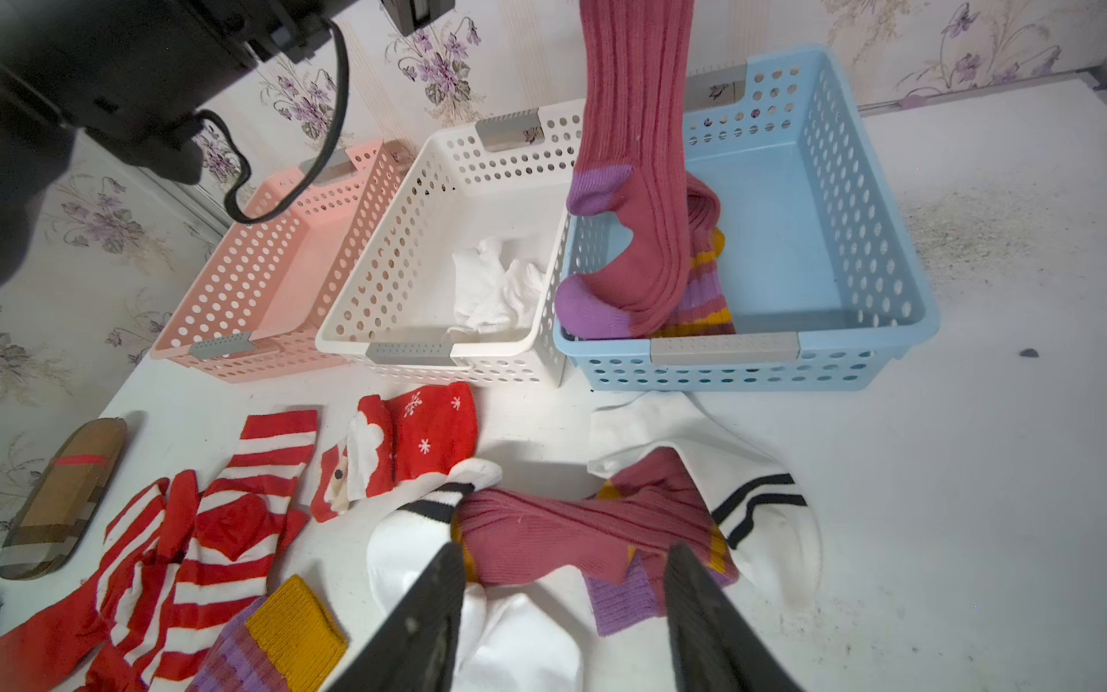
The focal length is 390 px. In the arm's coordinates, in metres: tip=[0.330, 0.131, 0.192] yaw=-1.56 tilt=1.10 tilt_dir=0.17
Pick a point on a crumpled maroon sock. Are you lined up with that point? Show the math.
Crumpled maroon sock: pixel (539, 531)
Going straight down, the gripper lands at: (645, 606)
Offset right in the picture ≈ -0.059 m
Offset up in the picture ≈ 0.037 m
Picture right, in the arm's axes = (cos(yaw), sin(yaw)) = (cos(-1.56), sin(-1.56)) = (0.011, -1.000)
Picture up, in the arm's axes = (-sin(yaw), cos(yaw)) = (1.000, 0.011)
Move = offset right * picture right + offset up * picture up = -0.059 * (0.011, -1.000) + 0.037 * (1.000, 0.011) = (0.036, 0.059) m
Target = tip + move = (0.330, 0.131) + (0.036, 0.059) = (0.366, 0.190) m
Length of the move = sqrt(0.036^2 + 0.059^2) = 0.069 m
Lined up (within 0.02 m)? 0.069 >= 0.02, so no
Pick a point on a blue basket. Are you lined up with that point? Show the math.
Blue basket: pixel (868, 239)
Going straight down, the gripper lands at: (645, 606)
Offset right in the picture ≈ 0.177 m
Offset up in the picture ≈ 0.191 m
Picture right, in the arm's axes = (cos(yaw), sin(yaw)) = (cos(-1.56), sin(-1.56)) = (0.011, -1.000)
Picture up, in the arm's axes = (-sin(yaw), cos(yaw)) = (1.000, 0.011)
Move = offset right * picture right + offset up * picture up = 0.177 * (0.011, -1.000) + 0.191 * (1.000, 0.011) = (0.193, -0.175) m
Target = tip + move = (0.330, 0.131) + (0.193, -0.175) = (0.523, -0.044) m
Length of the move = sqrt(0.193^2 + (-0.175)^2) = 0.261 m
Lined up (within 0.02 m)? 0.261 >= 0.02, so no
